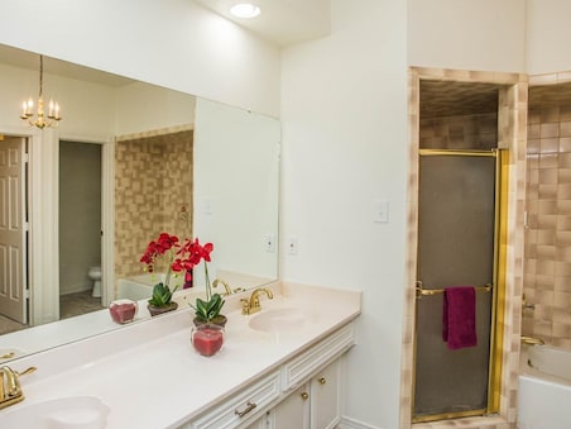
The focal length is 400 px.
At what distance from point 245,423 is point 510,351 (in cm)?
171

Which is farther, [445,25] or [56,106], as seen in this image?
[445,25]

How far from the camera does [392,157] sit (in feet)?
7.46

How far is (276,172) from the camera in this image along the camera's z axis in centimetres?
263

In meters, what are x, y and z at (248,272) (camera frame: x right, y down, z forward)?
(-0.24, 0.36, 2.49)

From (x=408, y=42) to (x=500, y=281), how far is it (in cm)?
144

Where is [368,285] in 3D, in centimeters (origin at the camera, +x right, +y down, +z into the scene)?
(46, 41, 237)

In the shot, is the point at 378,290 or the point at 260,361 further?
the point at 378,290

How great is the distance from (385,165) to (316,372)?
1.16 metres

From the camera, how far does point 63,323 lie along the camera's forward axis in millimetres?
1441

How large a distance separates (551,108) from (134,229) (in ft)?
9.75

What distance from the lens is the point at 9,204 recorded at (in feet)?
4.22

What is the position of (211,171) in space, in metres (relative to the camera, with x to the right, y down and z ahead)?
(-0.41, -0.24, 2.17)

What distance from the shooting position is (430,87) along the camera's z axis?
2459 millimetres

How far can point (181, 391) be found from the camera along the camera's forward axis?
1281mm

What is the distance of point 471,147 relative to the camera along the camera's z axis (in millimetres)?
3282

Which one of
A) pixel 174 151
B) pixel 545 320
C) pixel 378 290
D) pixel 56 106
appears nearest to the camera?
pixel 56 106

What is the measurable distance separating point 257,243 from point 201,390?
1.33 meters

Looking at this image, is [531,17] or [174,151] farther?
[531,17]

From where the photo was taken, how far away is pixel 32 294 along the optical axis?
1.36 metres

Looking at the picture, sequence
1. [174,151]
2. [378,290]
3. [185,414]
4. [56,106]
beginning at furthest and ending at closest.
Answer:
[378,290] → [174,151] → [56,106] → [185,414]

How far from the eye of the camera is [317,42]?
2483 millimetres

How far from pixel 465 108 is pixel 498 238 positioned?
1.04 meters
